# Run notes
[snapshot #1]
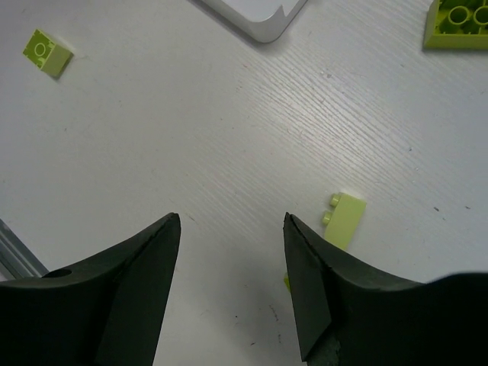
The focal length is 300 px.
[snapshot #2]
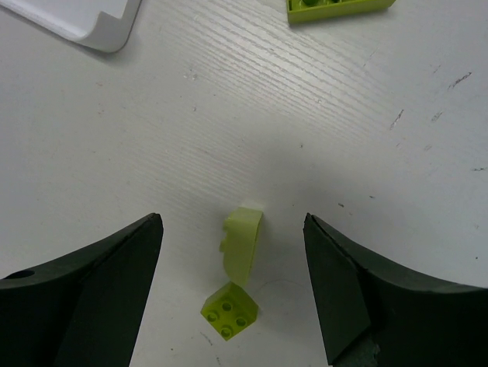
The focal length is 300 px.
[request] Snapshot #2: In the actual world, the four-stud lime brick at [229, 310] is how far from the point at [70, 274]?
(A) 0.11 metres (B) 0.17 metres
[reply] (B)
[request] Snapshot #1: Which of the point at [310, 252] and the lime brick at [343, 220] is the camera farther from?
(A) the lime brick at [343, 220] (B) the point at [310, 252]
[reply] (A)
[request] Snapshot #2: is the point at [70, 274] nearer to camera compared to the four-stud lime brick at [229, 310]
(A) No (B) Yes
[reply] (B)
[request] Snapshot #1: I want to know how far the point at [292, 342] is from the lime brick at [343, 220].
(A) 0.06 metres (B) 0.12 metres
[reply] (B)
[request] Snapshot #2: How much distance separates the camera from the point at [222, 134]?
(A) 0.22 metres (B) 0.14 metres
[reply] (A)
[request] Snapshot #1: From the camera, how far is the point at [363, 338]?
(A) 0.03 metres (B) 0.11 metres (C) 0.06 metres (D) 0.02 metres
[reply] (C)
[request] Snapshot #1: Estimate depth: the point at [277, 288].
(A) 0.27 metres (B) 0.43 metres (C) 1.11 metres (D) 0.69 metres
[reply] (A)
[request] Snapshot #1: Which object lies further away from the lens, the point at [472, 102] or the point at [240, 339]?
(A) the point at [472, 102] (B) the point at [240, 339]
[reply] (B)
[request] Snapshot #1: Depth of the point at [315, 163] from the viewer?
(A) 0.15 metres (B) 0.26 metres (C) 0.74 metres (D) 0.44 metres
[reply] (B)
